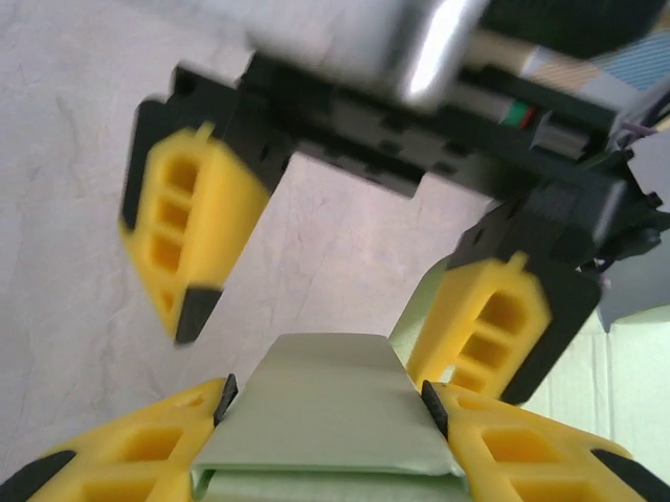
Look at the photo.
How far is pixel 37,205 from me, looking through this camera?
285 mm.
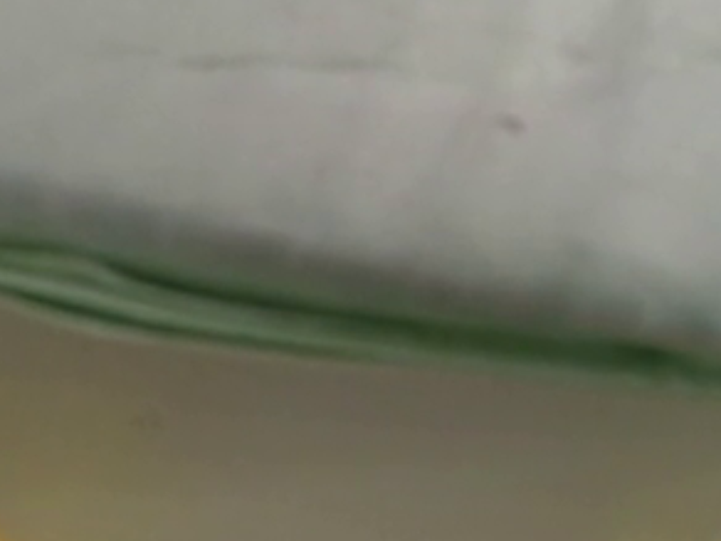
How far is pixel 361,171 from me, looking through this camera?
43 mm.
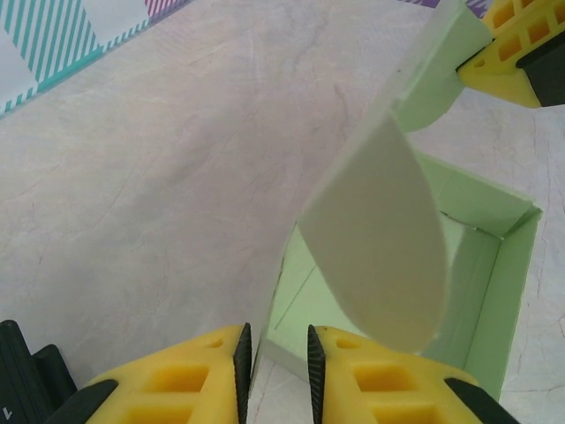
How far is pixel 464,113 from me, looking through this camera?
328 mm.
